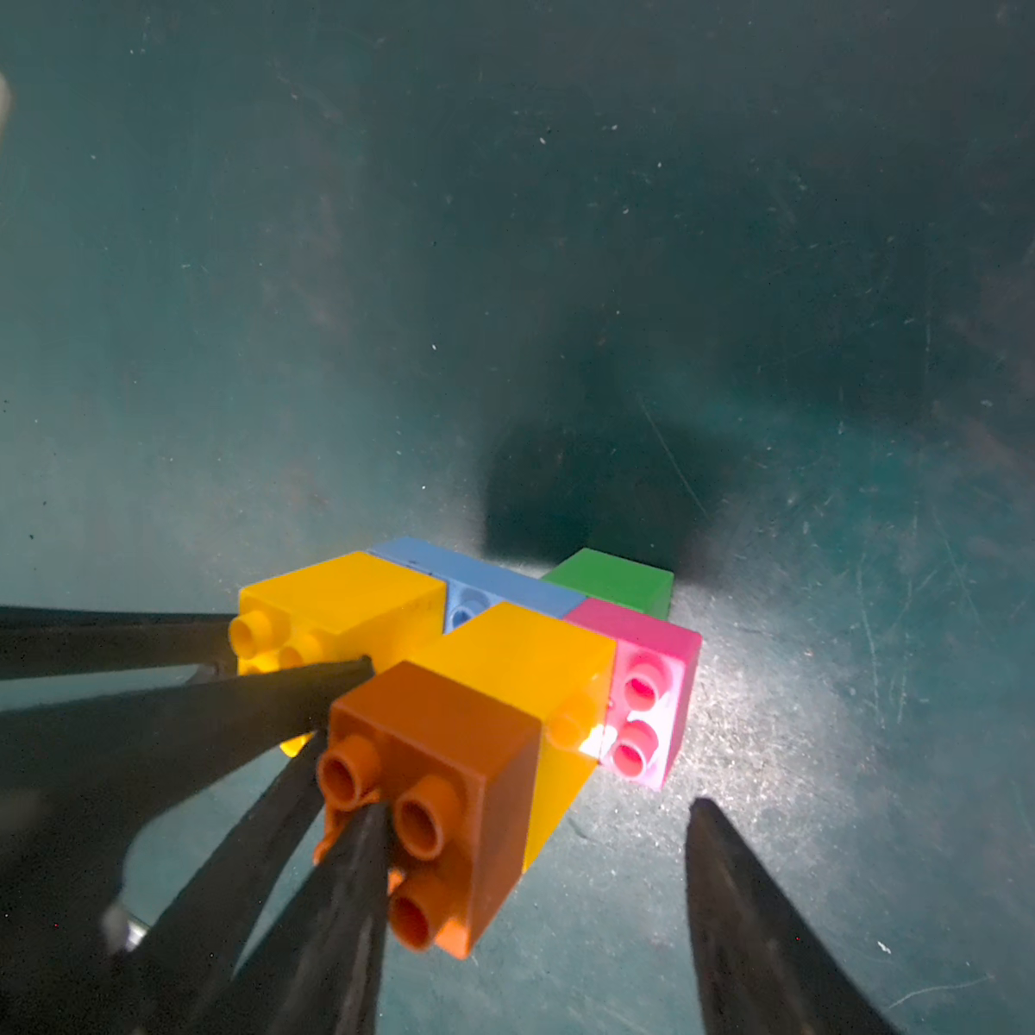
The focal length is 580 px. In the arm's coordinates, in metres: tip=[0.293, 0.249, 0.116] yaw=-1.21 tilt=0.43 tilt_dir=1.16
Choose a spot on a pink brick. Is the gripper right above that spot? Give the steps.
Pink brick: at (657, 649)
Going straight down, the gripper lands at: (523, 841)
Offset right in the picture ≈ 0.017 m
Offset up in the picture ≈ 0.018 m
Picture right, in the arm's axes = (cos(yaw), sin(yaw)) = (cos(-1.21), sin(-1.21)) = (0.353, -0.936)
Picture up, in the arm's axes = (-sin(yaw), cos(yaw)) = (0.936, 0.353)
Move = offset right × picture right + offset up × picture up = 0.017 × (0.353, -0.936) + 0.018 × (0.936, 0.353) = (0.023, -0.010) m
New position = tip + move = (0.293, 0.249) + (0.023, -0.010) = (0.316, 0.239) m
Length of the move = √(0.023² + (-0.010)²) = 0.025 m
Lined up (within 0.02 m)? 0.025 ≥ 0.02, so no
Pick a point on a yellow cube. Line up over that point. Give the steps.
Yellow cube: at (519, 655)
Going straight down, the gripper lands at: (523, 841)
Offset right in the picture ≈ -0.009 m
Offset up in the picture ≈ 0.019 m
Picture right, in the arm's axes = (cos(yaw), sin(yaw)) = (cos(-1.21), sin(-1.21)) = (0.353, -0.936)
Picture up, in the arm's axes = (-sin(yaw), cos(yaw)) = (0.936, 0.353)
Move = offset right × picture right + offset up × picture up = -0.009 × (0.353, -0.936) + 0.019 × (0.936, 0.353) = (0.015, 0.015) m
New position = tip + move = (0.293, 0.249) + (0.015, 0.015) = (0.308, 0.264) m
Length of the move = √(0.015² + 0.015²) = 0.021 m
Lined up before moving (within 0.02 m)? 0.021 ≥ 0.02, so no
